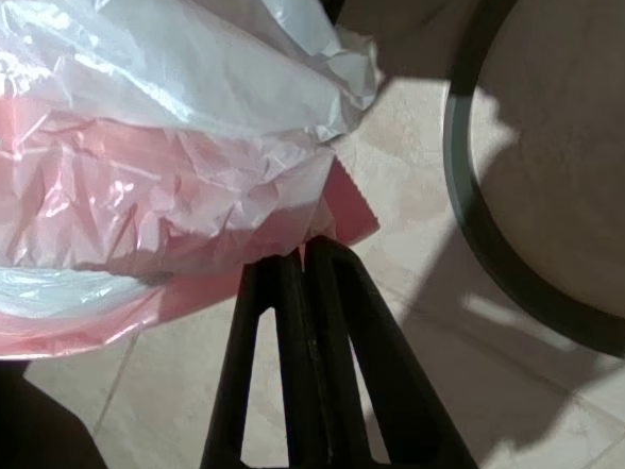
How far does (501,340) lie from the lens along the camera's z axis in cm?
42.9

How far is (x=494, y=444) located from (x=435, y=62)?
0.252 meters

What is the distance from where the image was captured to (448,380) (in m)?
0.452

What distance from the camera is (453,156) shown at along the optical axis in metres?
0.386

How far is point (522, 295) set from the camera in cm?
40.6

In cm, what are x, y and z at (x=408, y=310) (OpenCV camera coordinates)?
(5.8, 4.8, 44.2)

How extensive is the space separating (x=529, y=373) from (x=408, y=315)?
8.1 cm

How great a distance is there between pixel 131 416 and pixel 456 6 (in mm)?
392

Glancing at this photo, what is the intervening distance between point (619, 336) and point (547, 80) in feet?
0.494

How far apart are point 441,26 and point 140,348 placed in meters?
0.316

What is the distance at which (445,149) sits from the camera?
386mm

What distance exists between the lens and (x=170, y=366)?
0.513 meters

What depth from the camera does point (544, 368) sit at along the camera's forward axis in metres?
0.430

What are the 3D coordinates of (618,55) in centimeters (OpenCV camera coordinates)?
(14.3, -8.4, 34.8)

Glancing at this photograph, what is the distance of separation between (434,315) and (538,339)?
62mm

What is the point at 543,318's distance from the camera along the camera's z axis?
407 mm

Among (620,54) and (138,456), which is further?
(138,456)

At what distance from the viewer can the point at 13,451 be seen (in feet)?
1.893

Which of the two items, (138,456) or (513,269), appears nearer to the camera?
(513,269)

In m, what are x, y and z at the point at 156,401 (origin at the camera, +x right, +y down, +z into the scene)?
(-0.126, 0.132, 0.532)
